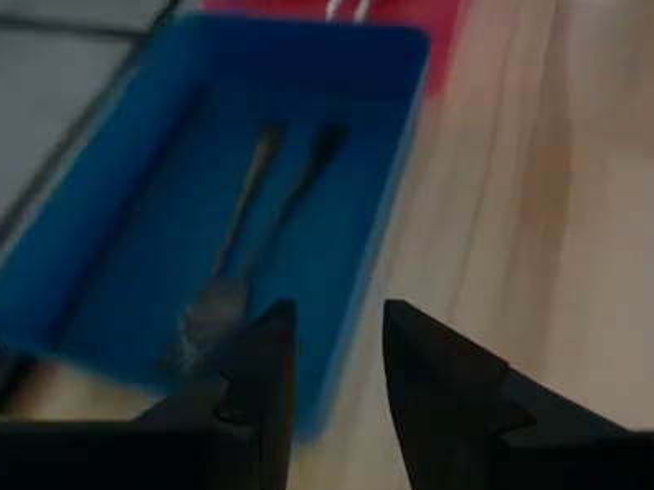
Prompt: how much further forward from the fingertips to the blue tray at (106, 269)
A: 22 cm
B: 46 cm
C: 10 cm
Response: A

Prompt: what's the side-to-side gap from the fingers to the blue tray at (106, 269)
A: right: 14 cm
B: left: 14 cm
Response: B

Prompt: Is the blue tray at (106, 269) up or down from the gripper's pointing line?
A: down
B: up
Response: A

